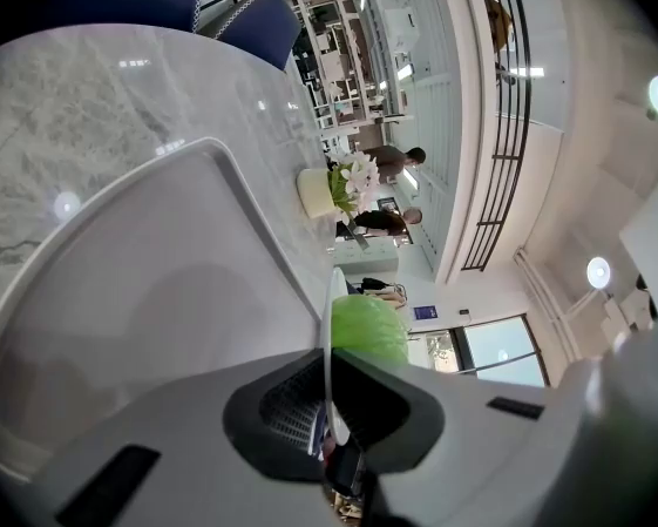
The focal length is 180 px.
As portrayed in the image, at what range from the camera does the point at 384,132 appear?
15.231ft

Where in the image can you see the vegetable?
[372,328]

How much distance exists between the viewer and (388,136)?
4.780 metres

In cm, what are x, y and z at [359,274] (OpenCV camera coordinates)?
(73.1, 25.3, 423.3)

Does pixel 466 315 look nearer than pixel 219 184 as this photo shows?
No

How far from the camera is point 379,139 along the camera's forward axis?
484.3 cm

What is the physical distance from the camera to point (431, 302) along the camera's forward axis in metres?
3.305

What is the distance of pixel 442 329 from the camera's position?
2945 mm

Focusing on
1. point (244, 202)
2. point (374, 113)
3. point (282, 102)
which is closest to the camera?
point (244, 202)

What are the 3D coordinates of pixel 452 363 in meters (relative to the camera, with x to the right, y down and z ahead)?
(2.234, 1.799, 2.612)

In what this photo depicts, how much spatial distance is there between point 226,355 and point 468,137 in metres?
3.090

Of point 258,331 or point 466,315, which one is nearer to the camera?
point 258,331

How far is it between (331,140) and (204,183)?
5.266m

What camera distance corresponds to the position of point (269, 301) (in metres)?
0.197

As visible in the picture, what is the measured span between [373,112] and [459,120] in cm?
118.1

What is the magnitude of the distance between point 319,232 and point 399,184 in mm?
5407

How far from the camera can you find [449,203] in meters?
2.773

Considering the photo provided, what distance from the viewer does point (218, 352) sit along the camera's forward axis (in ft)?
0.395
